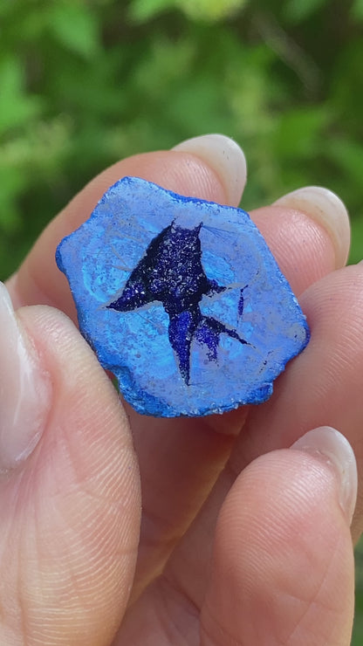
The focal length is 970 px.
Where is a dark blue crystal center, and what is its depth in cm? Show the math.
Location: (177, 292)
Edges: (156, 236), (210, 360)
Size in pixels = √((210 - 156)² + (360 - 236)²) = 135 px
Real size ≈ 1.5 cm
Distance from the camera = focal length × real size / size in pixels = 970 × 1.5 / 135 = 10.8 cm
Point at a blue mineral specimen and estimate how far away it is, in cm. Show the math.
Location: (181, 301)
Edges: (92, 212), (270, 392)
Size in pixels = √((270 - 92)² + (392 - 212)²) = 253 px
Real size ≈ 2.7 cm
Distance from the camera = focal length × real size / size in pixels = 970 × 2.7 / 253 = 10.4 cm
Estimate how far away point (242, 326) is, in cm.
10.3
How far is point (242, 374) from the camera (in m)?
0.100
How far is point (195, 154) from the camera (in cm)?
12.0
